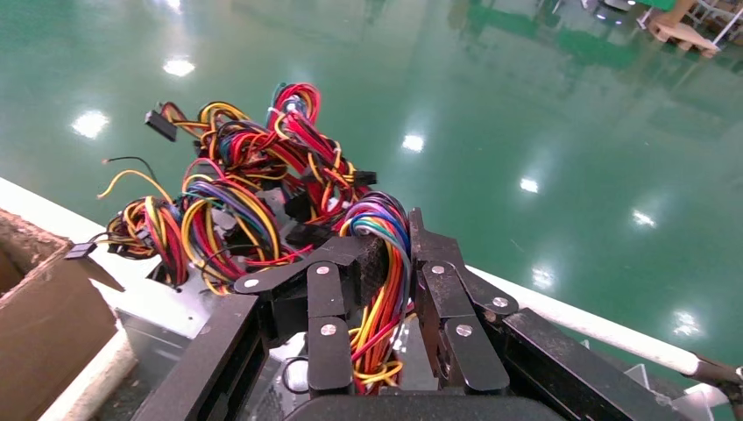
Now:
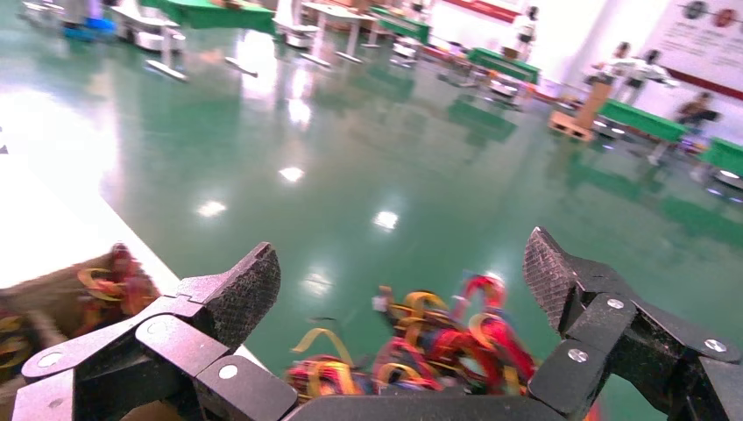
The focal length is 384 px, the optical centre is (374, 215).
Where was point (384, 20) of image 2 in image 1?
out of view
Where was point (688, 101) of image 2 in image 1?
out of view
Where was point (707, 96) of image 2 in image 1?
out of view
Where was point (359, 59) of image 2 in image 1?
out of view
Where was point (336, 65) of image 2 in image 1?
out of view
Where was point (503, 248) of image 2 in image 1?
[411, 105]
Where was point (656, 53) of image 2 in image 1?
out of view
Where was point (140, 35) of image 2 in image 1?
out of view
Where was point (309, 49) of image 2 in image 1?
out of view
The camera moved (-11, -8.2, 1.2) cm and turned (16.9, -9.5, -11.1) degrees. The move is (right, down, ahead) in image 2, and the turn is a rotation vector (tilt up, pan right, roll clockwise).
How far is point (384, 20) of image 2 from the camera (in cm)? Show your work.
In image 1: out of view, so can't triangulate
Depth ≈ 575.1 cm
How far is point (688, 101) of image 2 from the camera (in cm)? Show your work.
In image 1: out of view, so can't triangulate
Depth ≈ 512.5 cm
